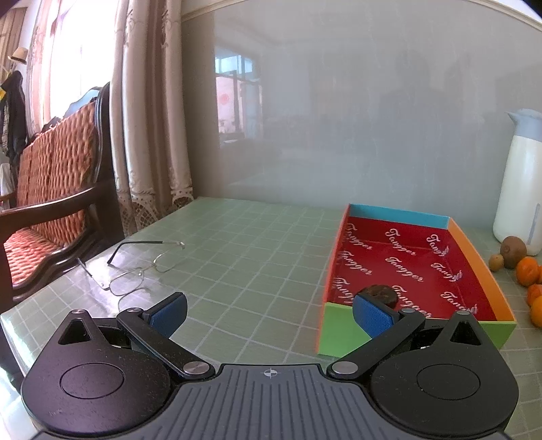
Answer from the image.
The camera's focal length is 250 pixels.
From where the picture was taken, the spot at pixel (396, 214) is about 34.2 cm away.
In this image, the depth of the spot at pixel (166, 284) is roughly 28.2 cm.
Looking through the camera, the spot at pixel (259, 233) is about 41.0 cm away.
